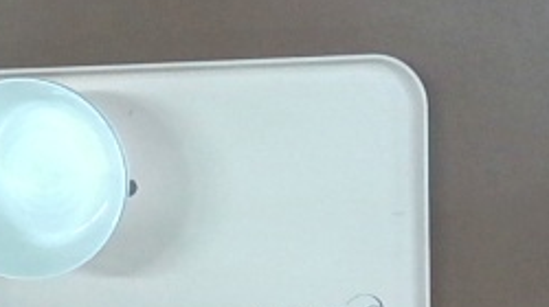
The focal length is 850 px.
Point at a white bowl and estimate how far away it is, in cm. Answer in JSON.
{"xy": [23, 165], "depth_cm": 54.0}
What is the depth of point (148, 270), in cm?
56.6
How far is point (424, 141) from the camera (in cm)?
55.0
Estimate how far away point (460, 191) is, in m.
0.556
